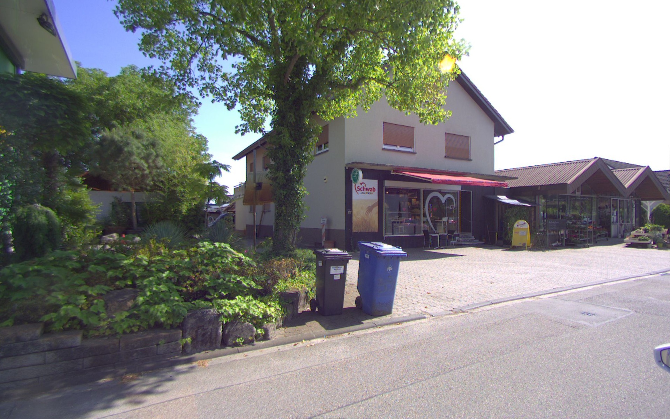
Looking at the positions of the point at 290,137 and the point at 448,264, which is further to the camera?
the point at 448,264

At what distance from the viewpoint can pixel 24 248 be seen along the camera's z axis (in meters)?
5.30

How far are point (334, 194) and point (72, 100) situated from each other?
32.8ft

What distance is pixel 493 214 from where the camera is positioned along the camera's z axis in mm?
19782

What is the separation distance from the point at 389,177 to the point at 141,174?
1246 centimetres

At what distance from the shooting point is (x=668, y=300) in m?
6.35

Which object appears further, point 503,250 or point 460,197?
point 460,197

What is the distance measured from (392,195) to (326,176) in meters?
7.69

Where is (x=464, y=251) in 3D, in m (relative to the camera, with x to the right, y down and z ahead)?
(5.26, 1.59, 14.22)

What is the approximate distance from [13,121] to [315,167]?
12.1m

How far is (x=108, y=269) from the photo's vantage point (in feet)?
14.4

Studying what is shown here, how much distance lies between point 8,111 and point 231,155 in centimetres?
2256

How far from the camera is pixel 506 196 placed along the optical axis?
769 inches

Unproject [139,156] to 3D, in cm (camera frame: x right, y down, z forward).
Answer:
(-946, -253, 1642)

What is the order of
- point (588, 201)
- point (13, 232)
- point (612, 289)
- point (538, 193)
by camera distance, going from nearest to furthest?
1. point (13, 232)
2. point (612, 289)
3. point (538, 193)
4. point (588, 201)

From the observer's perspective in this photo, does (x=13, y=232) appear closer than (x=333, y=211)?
Yes

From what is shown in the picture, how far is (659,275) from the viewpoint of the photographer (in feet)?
30.1

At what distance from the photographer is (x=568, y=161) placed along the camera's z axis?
66.1ft

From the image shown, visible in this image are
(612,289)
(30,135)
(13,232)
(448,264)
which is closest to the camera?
(13,232)

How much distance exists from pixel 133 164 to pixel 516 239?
18.8 metres

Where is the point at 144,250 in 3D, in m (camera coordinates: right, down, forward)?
(-2.86, 0.55, 5.10)

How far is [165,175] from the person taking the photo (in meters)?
19.8

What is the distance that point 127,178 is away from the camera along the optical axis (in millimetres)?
17281
